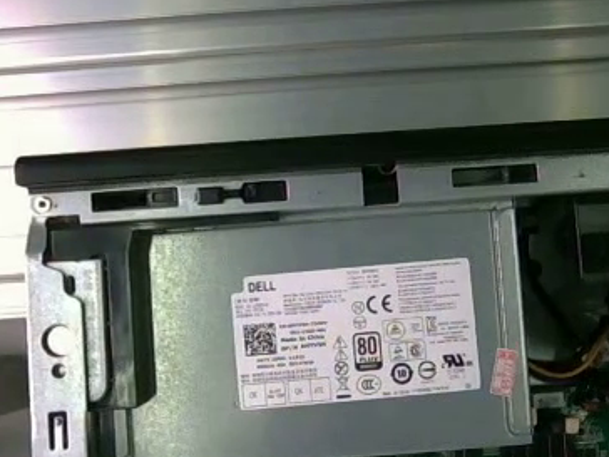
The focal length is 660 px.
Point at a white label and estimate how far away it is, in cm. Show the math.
Pixel: (363, 332)
Opposite edges: (234, 344), (474, 324)
Size in pixels = √((474 − 234)² + (344 − 324)²) = 241 px
Physical size ≈ 7.7 cm
Depth = focal length × physical size ÷ size in pixels = 660 × 7.7 ÷ 241 = 21.1 cm
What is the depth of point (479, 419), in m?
0.212
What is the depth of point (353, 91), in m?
0.378
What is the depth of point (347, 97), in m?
0.378
